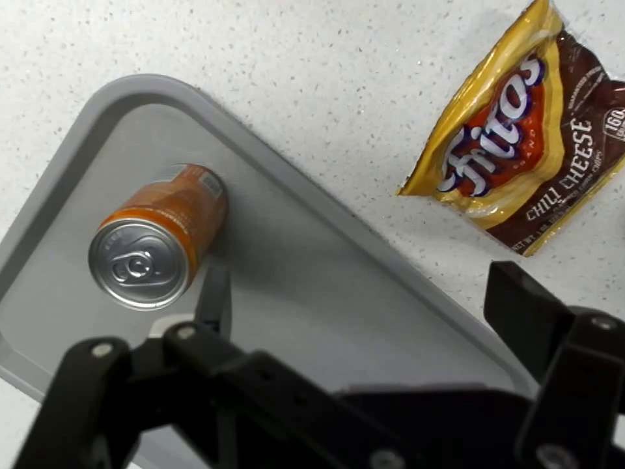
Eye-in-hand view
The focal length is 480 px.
Find the true width of the orange can at pixel (x=153, y=238). Report lengths in inches. Roughly is fine. Tell me briefly.
Probably around 2 inches.
the depth at the grey tray at pixel (x=338, y=308)? Report lengths in inches. Roughly is fine. Tell me briefly.
14 inches, roughly.
